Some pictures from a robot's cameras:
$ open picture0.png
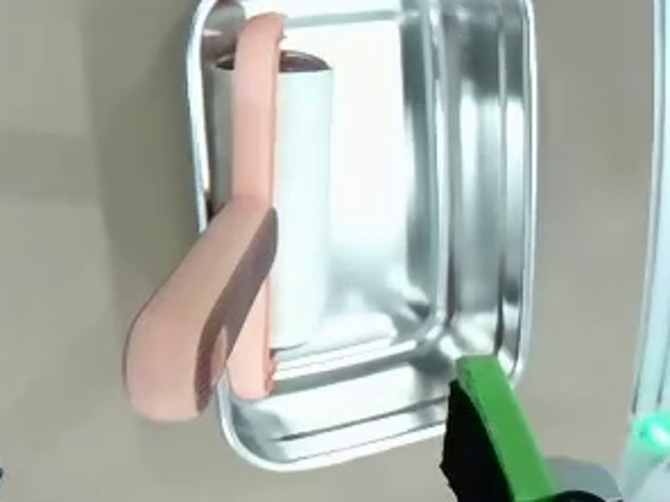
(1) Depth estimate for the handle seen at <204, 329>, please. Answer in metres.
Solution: ~0.168 m.
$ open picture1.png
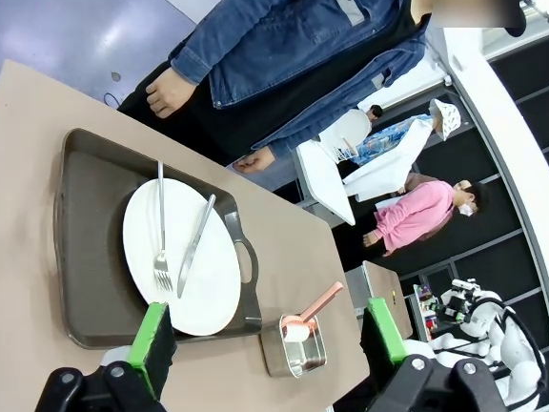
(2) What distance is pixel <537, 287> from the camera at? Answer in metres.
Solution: ~3.115 m.
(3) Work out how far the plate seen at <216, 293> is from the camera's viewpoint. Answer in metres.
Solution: ~0.552 m.
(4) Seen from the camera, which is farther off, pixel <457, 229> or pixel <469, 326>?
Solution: Pixel <457, 229>.
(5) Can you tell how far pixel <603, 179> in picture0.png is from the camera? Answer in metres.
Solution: ~0.390 m.
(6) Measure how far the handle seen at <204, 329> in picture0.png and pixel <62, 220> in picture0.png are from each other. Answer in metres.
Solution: ~0.153 m.
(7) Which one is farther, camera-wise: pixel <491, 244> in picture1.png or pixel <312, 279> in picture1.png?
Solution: Pixel <491, 244> in picture1.png.
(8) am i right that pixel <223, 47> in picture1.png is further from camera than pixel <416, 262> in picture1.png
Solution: No.
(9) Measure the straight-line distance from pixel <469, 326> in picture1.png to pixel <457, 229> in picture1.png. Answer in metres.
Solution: ~3.341 m.
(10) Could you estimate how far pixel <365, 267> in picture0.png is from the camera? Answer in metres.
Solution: ~0.354 m.
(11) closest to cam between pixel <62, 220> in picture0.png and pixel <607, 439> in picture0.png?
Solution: Pixel <62, 220> in picture0.png.
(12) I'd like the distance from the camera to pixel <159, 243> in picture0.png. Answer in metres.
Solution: ~0.316 m.
